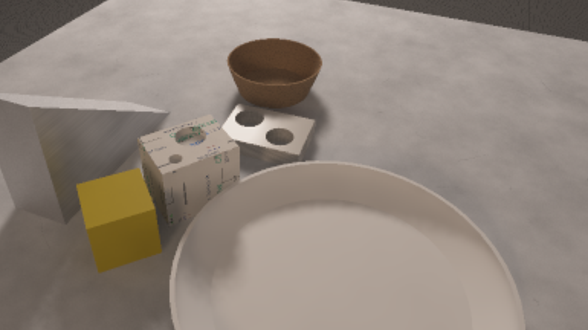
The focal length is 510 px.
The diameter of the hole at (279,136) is 1.0 inches.
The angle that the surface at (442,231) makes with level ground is 30 degrees.
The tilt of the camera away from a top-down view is 49 degrees.
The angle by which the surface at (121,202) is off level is 0 degrees.
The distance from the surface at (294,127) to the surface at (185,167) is 5.3 inches.
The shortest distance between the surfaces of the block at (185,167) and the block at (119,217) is 0.3 inches.
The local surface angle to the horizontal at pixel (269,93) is 72 degrees.
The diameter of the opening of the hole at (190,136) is 1.0 inches.
